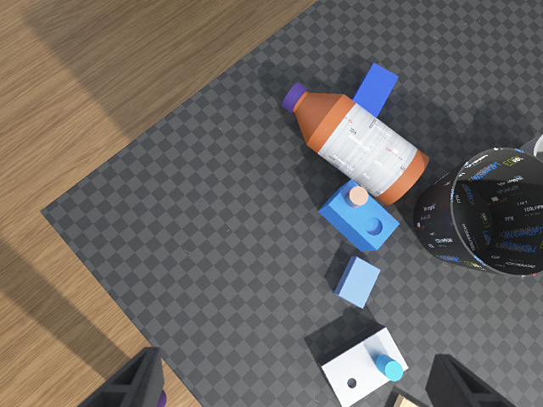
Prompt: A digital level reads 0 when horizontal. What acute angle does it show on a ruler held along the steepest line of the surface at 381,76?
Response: 0 degrees

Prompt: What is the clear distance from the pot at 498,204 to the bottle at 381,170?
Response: 2.2 cm

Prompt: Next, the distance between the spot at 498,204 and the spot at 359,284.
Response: 18.6 cm

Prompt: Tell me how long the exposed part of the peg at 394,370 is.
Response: 2.1 cm

